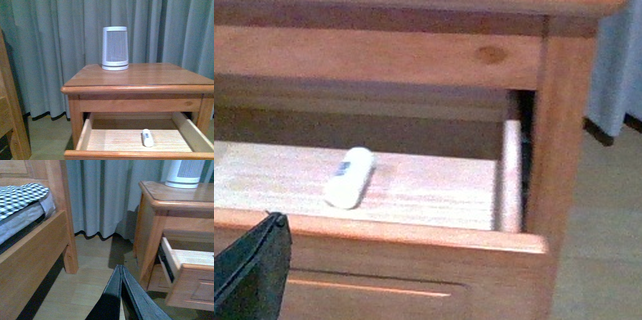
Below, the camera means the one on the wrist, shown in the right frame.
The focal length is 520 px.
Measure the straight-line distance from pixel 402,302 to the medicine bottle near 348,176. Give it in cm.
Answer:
16.7 cm.
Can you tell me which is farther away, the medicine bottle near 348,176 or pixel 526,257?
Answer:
The medicine bottle near 348,176.
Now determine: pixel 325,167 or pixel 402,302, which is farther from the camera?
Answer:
Pixel 325,167.
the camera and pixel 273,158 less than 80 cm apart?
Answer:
Yes.
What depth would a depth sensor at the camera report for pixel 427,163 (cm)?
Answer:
50.4 cm.
